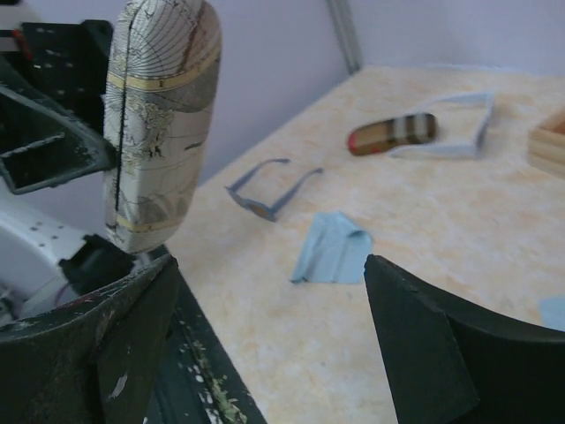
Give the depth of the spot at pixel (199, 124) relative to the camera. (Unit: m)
It's about 0.190 m away.
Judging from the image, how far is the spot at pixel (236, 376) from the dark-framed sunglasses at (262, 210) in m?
Roughly 0.285 m.
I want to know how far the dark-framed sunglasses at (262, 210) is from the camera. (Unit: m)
It's about 0.622 m away.
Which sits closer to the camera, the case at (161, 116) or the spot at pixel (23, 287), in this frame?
That would be the case at (161, 116).
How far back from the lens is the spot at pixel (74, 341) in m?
Roughly 0.072 m.
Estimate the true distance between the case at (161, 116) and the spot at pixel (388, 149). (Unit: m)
My estimate is 0.515 m.
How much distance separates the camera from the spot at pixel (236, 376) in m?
Its depth is about 0.430 m.
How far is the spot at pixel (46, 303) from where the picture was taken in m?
Roughly 0.736 m from the viewpoint.
